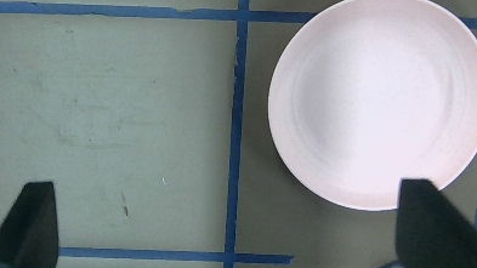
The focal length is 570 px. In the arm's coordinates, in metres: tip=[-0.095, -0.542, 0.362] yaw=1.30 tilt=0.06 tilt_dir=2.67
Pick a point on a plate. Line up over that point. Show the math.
Plate: at (381, 90)
Going straight down, the gripper lands at: (201, 42)
Error right in the image ≈ 0.163 m
Error up in the image ≈ -0.045 m
Image right, in the arm's axes = (cos(yaw), sin(yaw)) = (cos(1.30), sin(1.30)) = (0.267, 0.964)
Image up, in the arm's axes = (-sin(yaw), cos(yaw)) = (-0.964, 0.267)
Move = error right × image right + error up × image up = 0.163 × (0.267, 0.964) + (-0.045) × (-0.964, 0.267) = (0.087, 0.145) m
New position = tip + move = (-0.095, -0.542) + (0.087, 0.145) = (-0.008, -0.397) m
Distance to move = √(0.087² + 0.145²) = 0.169 m
Already lined up (within 0.02 m)? 0.169 ≥ 0.02, so no
